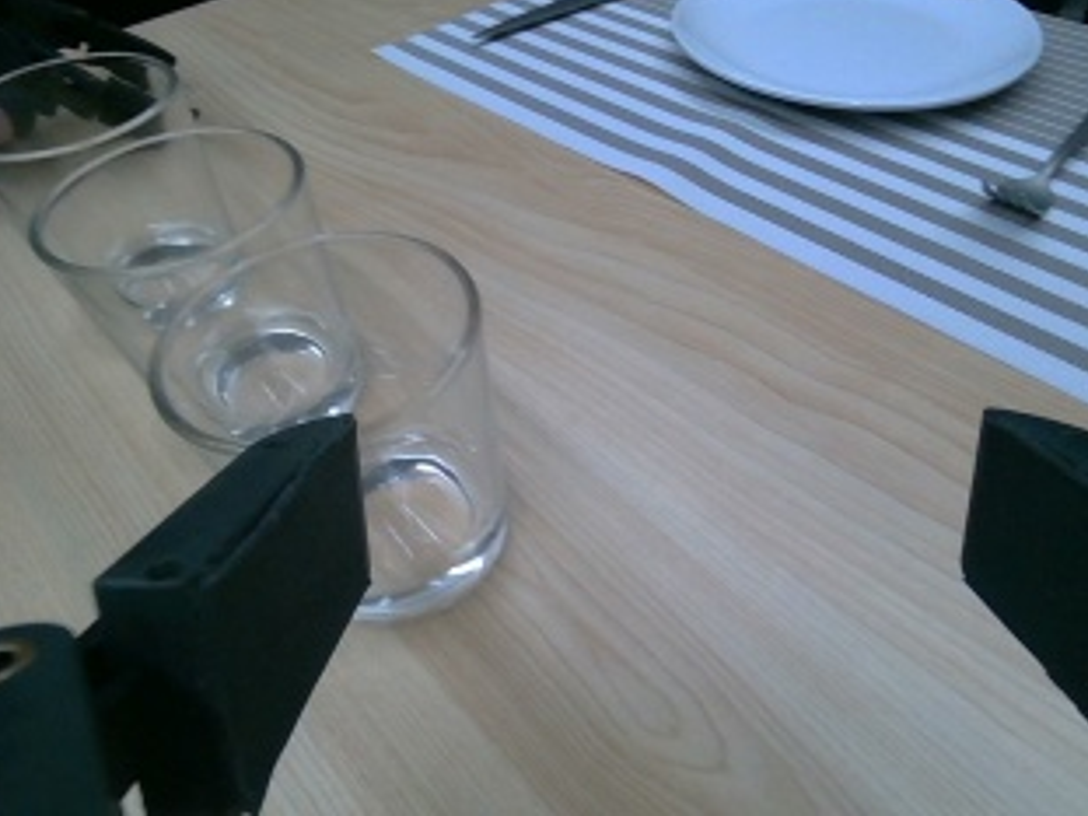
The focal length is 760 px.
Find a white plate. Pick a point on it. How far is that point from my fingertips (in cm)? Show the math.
Where the fingertips would meet: at (664, 439), depth ≈ 11.2 cm
White plate: at (830, 40), depth ≈ 43.6 cm
Ahead = object depth - fingertip depth = 43.6 - 11.2 = 32.4 cm
Right of the fingertips ≈ 12.2 cm
Down from the fingertips ≈ -21.1 cm
Distance = √(ahead² + right² + down²) = √(32.4² + 12.2² + (-21.1)²) = 40.5 cm
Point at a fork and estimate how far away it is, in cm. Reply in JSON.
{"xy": [1023, 194], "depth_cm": 32.8}
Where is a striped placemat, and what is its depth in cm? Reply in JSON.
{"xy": [1082, 292], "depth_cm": 29.5}
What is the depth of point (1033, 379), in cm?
26.6
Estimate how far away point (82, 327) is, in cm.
30.4
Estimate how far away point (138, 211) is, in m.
0.24
